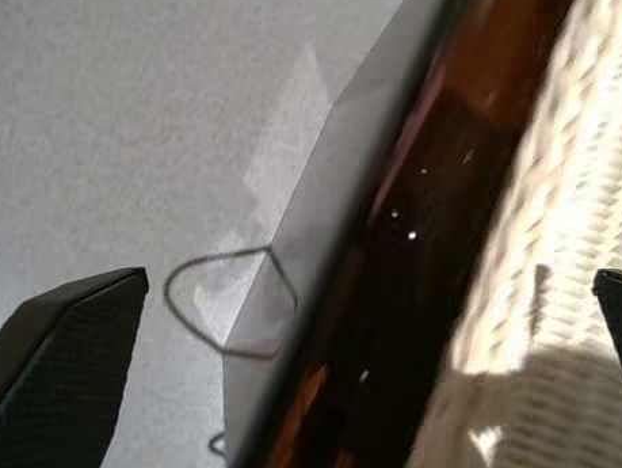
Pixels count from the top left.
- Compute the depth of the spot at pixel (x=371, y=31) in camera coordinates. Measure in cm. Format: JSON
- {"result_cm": 55.4}
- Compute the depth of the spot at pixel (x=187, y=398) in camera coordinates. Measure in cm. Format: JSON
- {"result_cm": 52.3}
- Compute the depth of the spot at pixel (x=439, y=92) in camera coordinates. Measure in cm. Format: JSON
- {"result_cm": 20.7}
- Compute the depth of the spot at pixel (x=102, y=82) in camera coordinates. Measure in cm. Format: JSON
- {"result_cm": 55.2}
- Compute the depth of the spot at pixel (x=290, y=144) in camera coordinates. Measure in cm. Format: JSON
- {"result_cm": 54.3}
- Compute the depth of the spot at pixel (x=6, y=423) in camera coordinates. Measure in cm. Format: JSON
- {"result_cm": 6.4}
